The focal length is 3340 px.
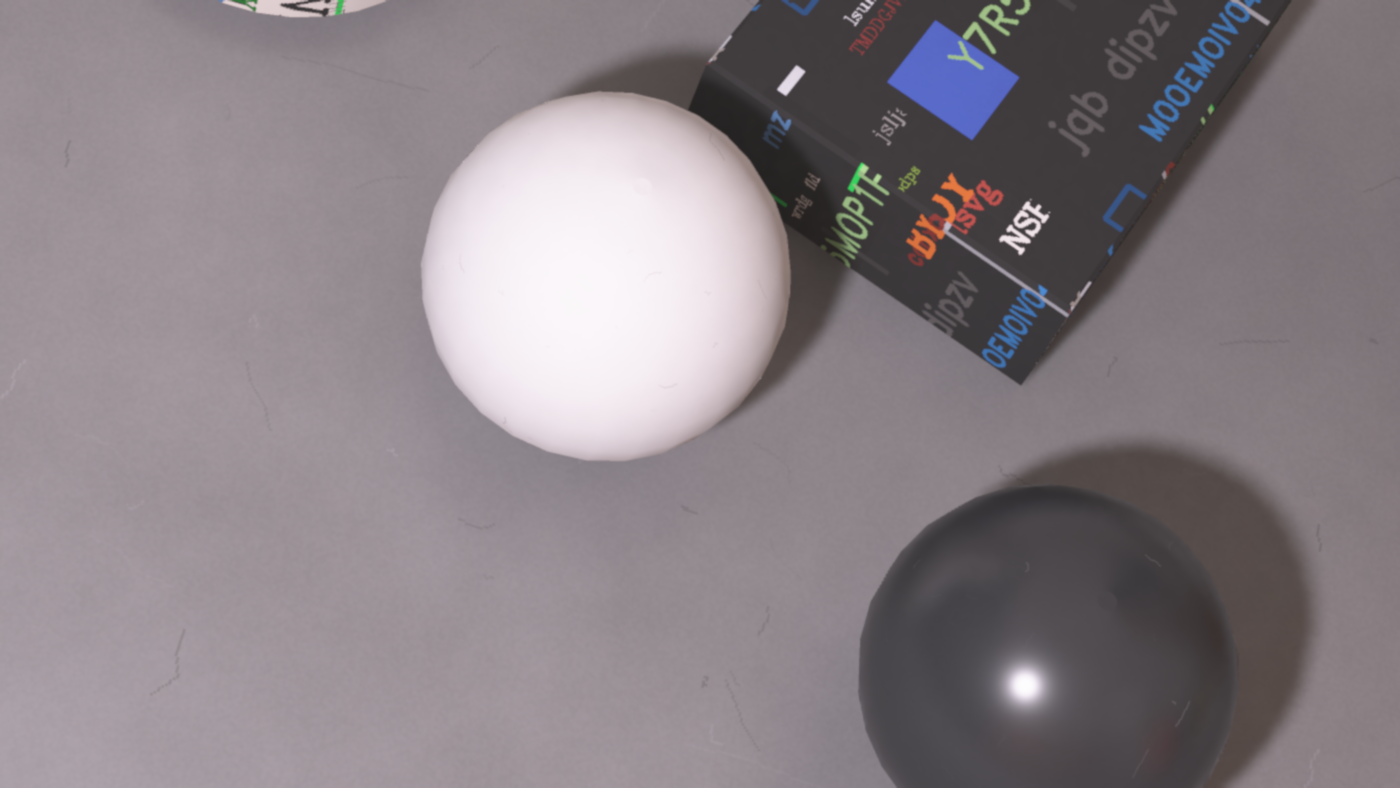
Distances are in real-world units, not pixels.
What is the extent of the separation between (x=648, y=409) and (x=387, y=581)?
0.052 meters

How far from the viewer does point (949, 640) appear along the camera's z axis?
0.479 m

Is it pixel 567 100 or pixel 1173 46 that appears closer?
pixel 567 100

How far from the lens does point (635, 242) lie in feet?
1.598

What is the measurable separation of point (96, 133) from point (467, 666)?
0.107 m

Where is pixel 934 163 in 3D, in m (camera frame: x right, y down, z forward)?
(0.038, -0.037, 0.537)

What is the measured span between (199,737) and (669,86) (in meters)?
0.142

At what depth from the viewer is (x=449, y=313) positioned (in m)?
0.499

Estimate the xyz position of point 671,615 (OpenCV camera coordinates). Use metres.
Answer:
(-0.004, 0.035, 0.523)

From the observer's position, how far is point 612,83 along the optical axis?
56.4cm

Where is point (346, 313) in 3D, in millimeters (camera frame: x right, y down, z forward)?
(-57, -13, 535)

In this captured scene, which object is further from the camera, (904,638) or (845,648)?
(845,648)

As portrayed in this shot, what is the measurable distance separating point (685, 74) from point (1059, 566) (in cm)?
13.1

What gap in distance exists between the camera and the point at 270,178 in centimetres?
54.2

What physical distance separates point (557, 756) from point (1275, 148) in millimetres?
176

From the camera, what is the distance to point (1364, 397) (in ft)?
1.865

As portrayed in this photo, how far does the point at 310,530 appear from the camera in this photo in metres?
0.517

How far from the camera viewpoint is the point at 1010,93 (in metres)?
0.547

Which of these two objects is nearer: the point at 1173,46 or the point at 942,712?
the point at 942,712

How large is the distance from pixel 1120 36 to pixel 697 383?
109 millimetres

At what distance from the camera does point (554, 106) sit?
1.657ft
